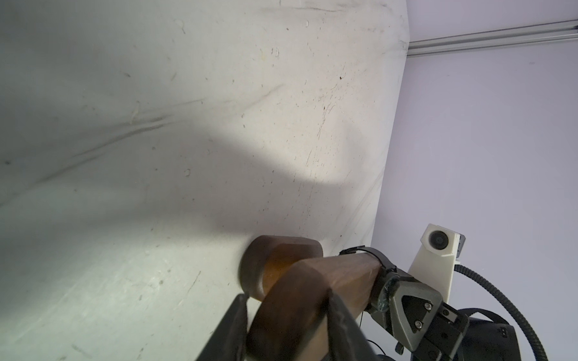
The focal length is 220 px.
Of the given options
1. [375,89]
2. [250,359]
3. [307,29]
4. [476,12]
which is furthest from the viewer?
[476,12]

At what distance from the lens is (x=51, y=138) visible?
0.257 ft

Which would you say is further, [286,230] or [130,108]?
[286,230]

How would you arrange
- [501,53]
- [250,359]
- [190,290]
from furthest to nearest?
1. [501,53]
2. [190,290]
3. [250,359]

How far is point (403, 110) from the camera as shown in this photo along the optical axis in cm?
69.8

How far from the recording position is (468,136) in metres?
0.61

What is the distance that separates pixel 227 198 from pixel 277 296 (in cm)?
8.1

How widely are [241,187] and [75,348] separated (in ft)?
0.36

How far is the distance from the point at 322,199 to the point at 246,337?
0.22m

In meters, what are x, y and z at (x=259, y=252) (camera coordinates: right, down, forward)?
(-0.024, 0.055, 0.177)

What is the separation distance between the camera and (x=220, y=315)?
16.6cm

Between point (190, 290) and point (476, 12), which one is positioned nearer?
point (190, 290)

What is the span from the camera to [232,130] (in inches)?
5.75

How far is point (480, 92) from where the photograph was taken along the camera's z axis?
0.60 meters

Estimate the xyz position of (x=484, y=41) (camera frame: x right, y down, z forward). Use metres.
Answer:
(0.527, -0.351, 0.587)

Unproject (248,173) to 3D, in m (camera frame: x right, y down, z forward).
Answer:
(-0.031, -0.005, 0.165)

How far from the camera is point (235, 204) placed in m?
0.16

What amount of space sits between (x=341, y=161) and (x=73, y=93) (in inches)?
11.59

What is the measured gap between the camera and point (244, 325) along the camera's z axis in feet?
0.25

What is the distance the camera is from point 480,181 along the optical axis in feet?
1.94

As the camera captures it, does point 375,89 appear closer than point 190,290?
No

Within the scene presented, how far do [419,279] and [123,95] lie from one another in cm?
33.5

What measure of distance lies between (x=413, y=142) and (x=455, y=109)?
13.2 cm
